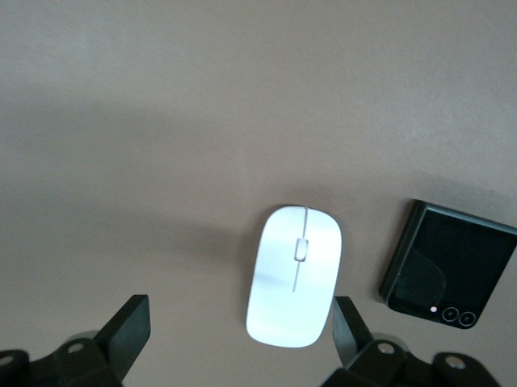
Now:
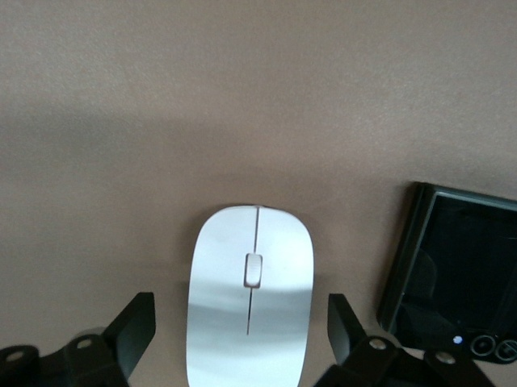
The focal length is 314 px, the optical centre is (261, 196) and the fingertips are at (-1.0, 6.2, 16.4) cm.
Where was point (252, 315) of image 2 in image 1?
[297, 280]
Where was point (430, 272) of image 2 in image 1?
[417, 262]
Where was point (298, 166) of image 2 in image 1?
[335, 182]
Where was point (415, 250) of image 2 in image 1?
[409, 246]
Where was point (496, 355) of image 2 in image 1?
[459, 322]
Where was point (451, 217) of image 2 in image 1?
[435, 225]
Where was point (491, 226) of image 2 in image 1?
[462, 233]
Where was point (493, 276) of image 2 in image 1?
[460, 268]
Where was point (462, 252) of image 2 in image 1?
[441, 250]
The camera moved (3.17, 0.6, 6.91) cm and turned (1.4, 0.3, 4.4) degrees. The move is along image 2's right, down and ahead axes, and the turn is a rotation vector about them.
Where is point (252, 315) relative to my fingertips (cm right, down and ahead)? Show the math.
Same point in image 1: (297, 280)
Lens distortion: small
Corrected for the turn = (297, 280) rotated by (-1.4, -0.3, -4.4) degrees = (302, 285)
Disparity in x = 302 - 252 = 50 px
Pixels from centre = 302 - 261 = 41 px
Depth = (focal length * move right - pixels from centre * move ahead) / disparity = (314 * 3.17 - 41 * 6.91) / 50 = (995.38 - 283.31) / 50 = 712.07 / 50 = 14.2 cm
Right of the camera = (x - centre x) * depth / focal length = (252 - 261) * 14.2 / 314 = -0.4 cm
Down from the camera = (y - centre y) * depth / focal length = (315 - 196) * 14.2 / 314 = 5.4 cm
Offset = (right, down, depth) - fingertips = (-0.4, 5.4, 14.2) - (-1.0, 6.2, 16.4) = (0.6, -0.8, -2.2) cm
Between the fingers? maybe
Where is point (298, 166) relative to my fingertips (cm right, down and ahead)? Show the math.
Same point in image 1: (335, 182)
Lens distortion: small
Corrected for the turn = (335, 182) rotated by (-1.4, -0.3, -4.4) degrees = (332, 184)
Disparity in x = 332 - 298 = 34 px
Pixels from centre = 332 - 261 = 71 px
Depth = (focal length * move right - pixels from centre * move ahead) / disparity = (314 * 3.17 - 71 * 6.91) / 34 = (995.38 - 490.61) / 34 = 504.77 / 34 = 14.8 cm
Right of the camera = (x - centre x) * depth / focal length = (298 - 261) * 14.8 / 314 = 1.7 cm
Down from the camera = (y - centre y) * depth / focal length = (166 - 196) * 14.8 / 314 = -1.4 cm
Offset = (right, down, depth) - fingertips = (1.7, -1.4, 14.8) - (-1.0, 6.2, 16.4) = (2.7, -7.6, -1.6) cm
Between the fingers? no
